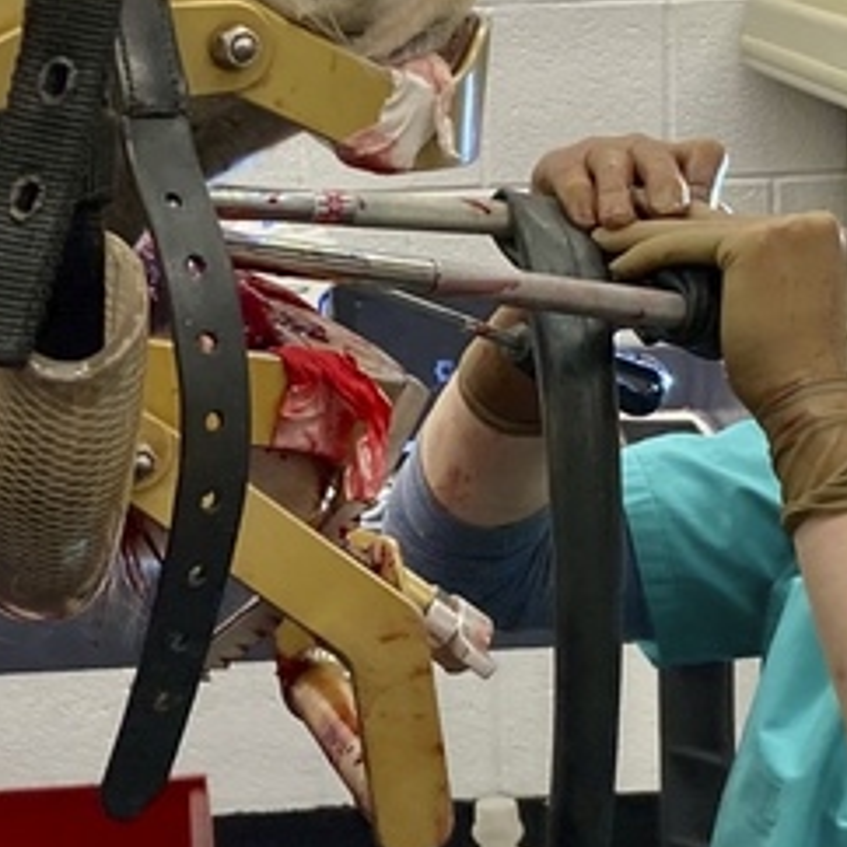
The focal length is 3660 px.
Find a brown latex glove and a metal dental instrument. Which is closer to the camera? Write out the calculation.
Brown latex glove: pixel (782, 348), depth ~ 166.3 cm
Metal dental instrument: pixel (477, 281), depth ~ 126.0 cm
Comparison: 126.0 < 166.3
Closer: metal dental instrument
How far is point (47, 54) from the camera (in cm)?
107.7
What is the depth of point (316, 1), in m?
1.20
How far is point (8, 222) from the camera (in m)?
1.08
